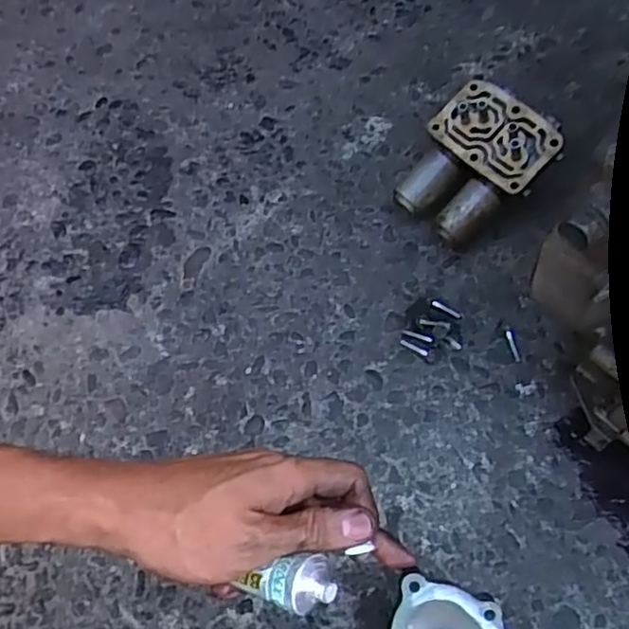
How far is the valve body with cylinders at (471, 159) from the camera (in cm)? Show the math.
Opposite edges: (521, 101), (411, 213)
Physical size ≈ 13.9 cm
Size in pixels = sqrt((521 - 411)^2 + (213 - 101)^2) = 157 px
Focal length ≈ 670 px
Depth = focal length * physical size / size in pixels = 670 * 13.9 / 157 = 59.3 cm
